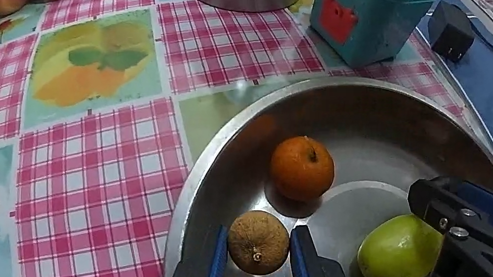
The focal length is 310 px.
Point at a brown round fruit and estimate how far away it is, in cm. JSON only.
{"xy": [258, 243], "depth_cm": 11.3}
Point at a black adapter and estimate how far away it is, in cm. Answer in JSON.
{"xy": [452, 33], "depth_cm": 25.7}
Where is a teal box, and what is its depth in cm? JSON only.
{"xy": [370, 10], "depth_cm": 19.6}
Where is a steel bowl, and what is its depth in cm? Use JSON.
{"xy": [200, 180], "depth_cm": 14.8}
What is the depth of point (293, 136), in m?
0.192
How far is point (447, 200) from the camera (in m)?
0.128
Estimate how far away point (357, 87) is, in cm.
19.3
